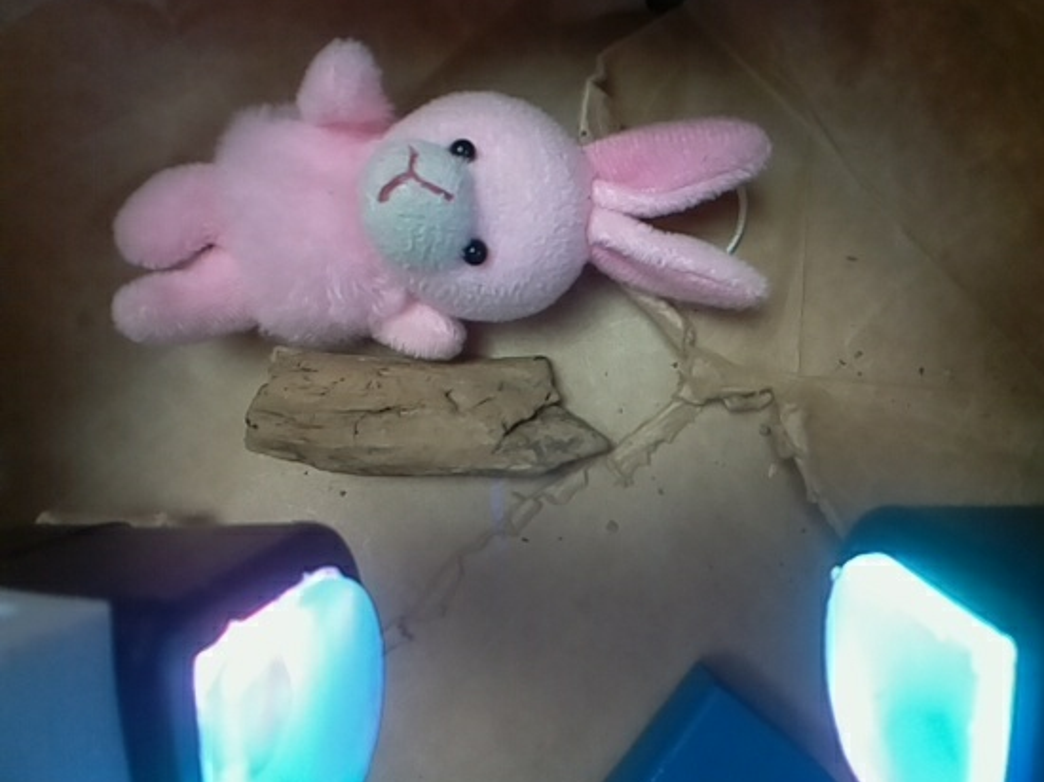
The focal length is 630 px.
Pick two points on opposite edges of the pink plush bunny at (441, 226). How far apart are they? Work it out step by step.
True size ≈ 4.4 cm
Edge pixels: (434, 358), (449, 98)
Apparent size = sqrt((449 - 434)^2 + (358 - 98)^2) = 260 px
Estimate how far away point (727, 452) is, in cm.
12.4
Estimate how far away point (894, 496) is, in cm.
12.0
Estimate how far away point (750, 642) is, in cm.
11.9
